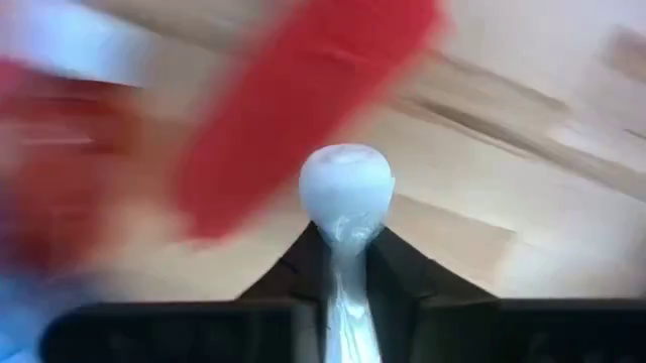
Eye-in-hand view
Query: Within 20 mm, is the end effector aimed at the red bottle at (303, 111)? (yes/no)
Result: no
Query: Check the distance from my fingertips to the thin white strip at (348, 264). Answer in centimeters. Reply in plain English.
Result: Right now, the thin white strip at (348, 264) is 1.6 cm from the gripper tips.
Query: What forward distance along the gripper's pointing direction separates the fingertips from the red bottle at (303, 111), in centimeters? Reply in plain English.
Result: The fingertips would draw level with the red bottle at (303, 111) after a forward move of 4.7 cm.
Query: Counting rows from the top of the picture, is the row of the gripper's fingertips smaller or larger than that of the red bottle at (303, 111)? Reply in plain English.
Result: The row number is larger for the gripper's fingertips.
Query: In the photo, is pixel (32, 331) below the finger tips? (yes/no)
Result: Yes.
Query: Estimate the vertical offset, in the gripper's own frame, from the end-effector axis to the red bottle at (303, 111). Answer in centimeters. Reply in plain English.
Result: The TCP, moving up or down in the end effector's frame to center on the red bottle at (303, 111), needs to go 3.5 cm up.
